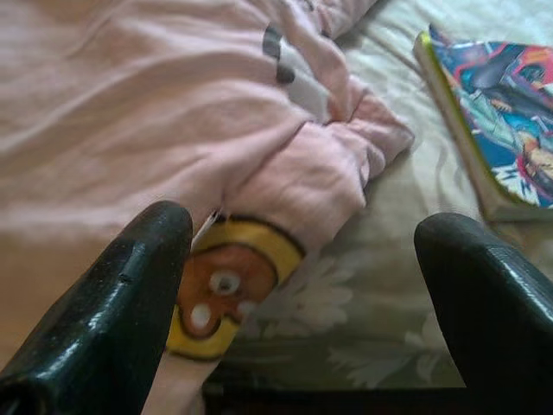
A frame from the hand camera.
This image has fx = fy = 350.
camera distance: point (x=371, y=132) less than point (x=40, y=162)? no
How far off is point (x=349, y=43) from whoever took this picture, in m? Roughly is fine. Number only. 0.34
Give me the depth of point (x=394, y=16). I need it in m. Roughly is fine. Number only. 0.39
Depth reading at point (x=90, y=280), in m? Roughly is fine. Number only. 0.06
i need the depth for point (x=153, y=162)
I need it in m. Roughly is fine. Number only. 0.16
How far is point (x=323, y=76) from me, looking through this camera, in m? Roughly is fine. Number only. 0.22
